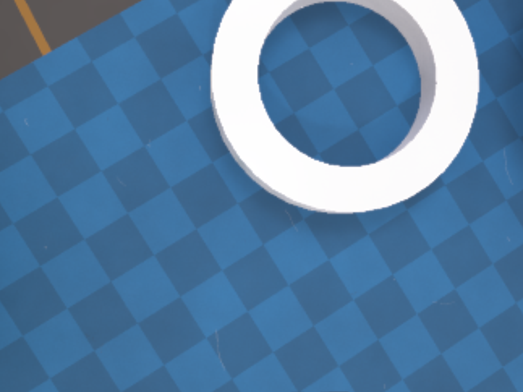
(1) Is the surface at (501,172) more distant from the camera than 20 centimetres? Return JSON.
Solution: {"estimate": true}
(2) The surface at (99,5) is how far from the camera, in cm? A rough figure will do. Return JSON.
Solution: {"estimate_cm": 37}
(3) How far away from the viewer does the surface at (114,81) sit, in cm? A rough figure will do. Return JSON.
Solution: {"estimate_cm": 37}
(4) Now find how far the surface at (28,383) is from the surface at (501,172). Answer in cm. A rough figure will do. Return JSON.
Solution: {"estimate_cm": 22}
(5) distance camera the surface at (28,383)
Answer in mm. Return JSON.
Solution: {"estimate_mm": 357}
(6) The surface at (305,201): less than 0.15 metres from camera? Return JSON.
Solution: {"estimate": false}
